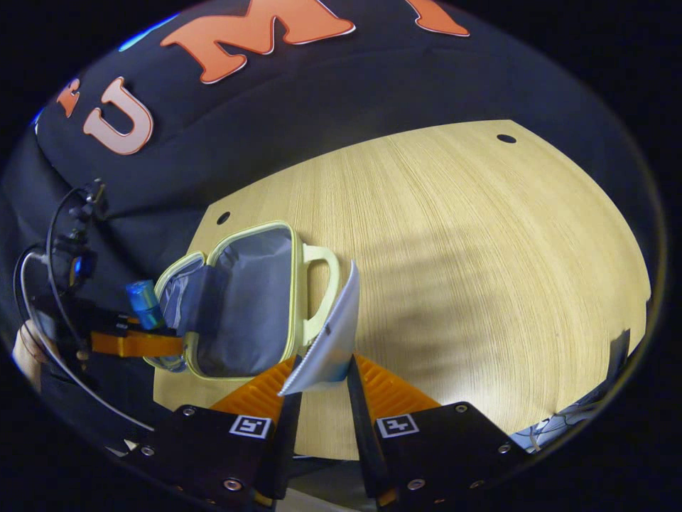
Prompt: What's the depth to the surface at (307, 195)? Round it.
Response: Around 53 centimeters

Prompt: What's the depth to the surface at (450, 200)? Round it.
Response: Around 37 centimeters

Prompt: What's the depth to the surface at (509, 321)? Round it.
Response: Around 23 centimeters

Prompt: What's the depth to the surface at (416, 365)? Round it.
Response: Around 24 centimeters

